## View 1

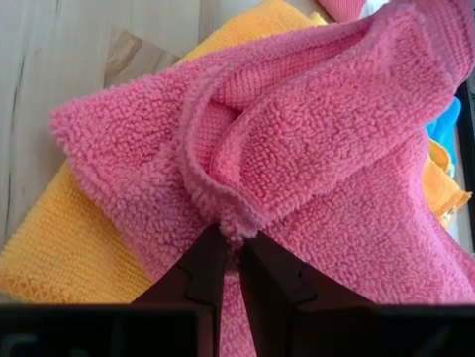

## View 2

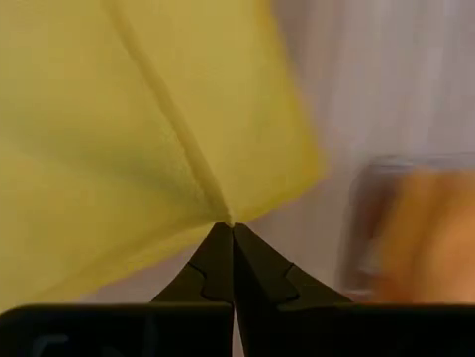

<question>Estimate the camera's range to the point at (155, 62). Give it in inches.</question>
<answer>5.8 inches</answer>
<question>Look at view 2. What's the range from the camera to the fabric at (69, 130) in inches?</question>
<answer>5.3 inches</answer>
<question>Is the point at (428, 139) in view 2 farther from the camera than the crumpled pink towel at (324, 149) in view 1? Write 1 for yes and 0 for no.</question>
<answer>1</answer>
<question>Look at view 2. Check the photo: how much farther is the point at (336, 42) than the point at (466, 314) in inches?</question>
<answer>5.9 inches</answer>
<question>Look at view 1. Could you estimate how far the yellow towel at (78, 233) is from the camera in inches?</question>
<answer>4.3 inches</answer>
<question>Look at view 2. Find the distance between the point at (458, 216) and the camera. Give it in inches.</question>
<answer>7.2 inches</answer>
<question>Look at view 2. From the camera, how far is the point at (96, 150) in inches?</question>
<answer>5.5 inches</answer>
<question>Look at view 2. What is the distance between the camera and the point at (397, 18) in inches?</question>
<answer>8.1 inches</answer>
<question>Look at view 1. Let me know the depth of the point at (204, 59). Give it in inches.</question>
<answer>4.9 inches</answer>
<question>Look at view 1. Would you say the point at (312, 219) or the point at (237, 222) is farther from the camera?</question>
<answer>The point at (312, 219)</answer>
